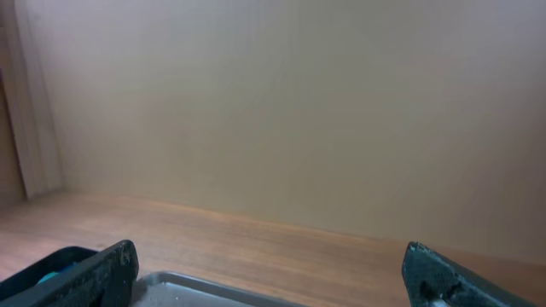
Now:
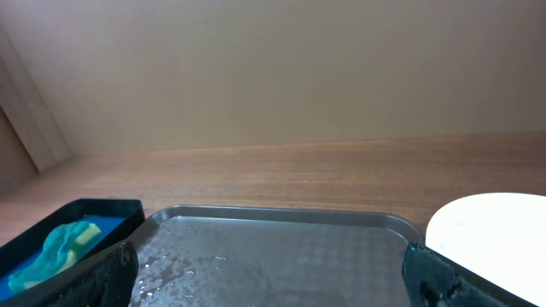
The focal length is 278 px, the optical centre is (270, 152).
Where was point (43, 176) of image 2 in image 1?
[31, 204]
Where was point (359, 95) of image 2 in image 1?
[346, 195]
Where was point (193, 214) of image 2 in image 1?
[182, 284]
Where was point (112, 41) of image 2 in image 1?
[138, 98]
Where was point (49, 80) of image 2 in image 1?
[66, 115]
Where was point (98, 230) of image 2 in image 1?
hidden
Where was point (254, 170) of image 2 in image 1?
[243, 245]
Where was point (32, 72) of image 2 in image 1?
[53, 105]
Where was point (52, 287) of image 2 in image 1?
on the gripper
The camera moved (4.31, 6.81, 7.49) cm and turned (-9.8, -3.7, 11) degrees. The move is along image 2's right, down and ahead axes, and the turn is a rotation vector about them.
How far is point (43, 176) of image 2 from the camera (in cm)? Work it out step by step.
Same point in image 1: (31, 204)
Lens distortion: small
Without the rotation = (31, 204) rotated by (9.8, 3.7, -11) degrees = (75, 194)
Disparity in x = 75 - 43 = 32 px
Pixels from centre = 75 - 270 = -195 px
Depth = (focal length * move right - pixels from centre * move ahead) / disparity = (278 * 4.31 - (-195) * 7.49) / 32 = (1198.18 - (-1460.55)) / 32 = 2658.73 / 32 = 83.1 cm
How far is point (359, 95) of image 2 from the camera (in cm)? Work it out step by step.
Same point in image 1: (346, 195)
Lens distortion: small
Without the rotation = (346, 195) rotated by (9.8, 3.7, -11) degrees = (367, 131)
Disparity in y = 131 - 95 = 36 px
Pixels from centre = 131 - 152 = -21 px
Depth = (focal length * move down - pixels from centre * move ahead) / disparity = (278 * 6.81 - (-21) * 7.49) / 36 = (1893.18 - (-157.29)) / 36 = 2050.47 / 36 = 57.0 cm
